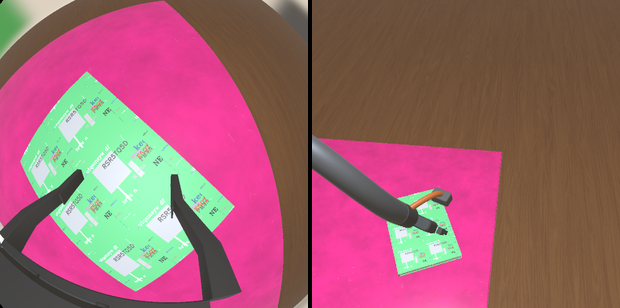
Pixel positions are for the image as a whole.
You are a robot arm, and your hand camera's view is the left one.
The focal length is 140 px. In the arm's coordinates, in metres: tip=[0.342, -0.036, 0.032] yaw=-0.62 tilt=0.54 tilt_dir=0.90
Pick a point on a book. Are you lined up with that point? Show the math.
Book: at (117, 185)
Spot straight below the gripper: (125, 176)
Error right in the image ≈ -0.009 m
Error up in the image ≈ -0.009 m
Image right, in the arm's axes = (cos(yaw), sin(yaw)) = (cos(-0.62), sin(-0.62)) = (0.814, -0.581)
Image up, in the arm's axes = (-sin(yaw), cos(yaw)) = (0.581, 0.814)
Move = error right × image right + error up × image up = -0.009 × (0.814, -0.581) + (-0.009) × (0.581, 0.814) = (-0.013, -0.002) m
Target = tip + move = (0.342, -0.036) + (-0.013, -0.002) = (0.329, -0.038) m
Distance to move = √((-0.013)² + (-0.002)²) = 0.013 m
Lined up (within 0.02 m)? 0.013 < 0.02, so yes
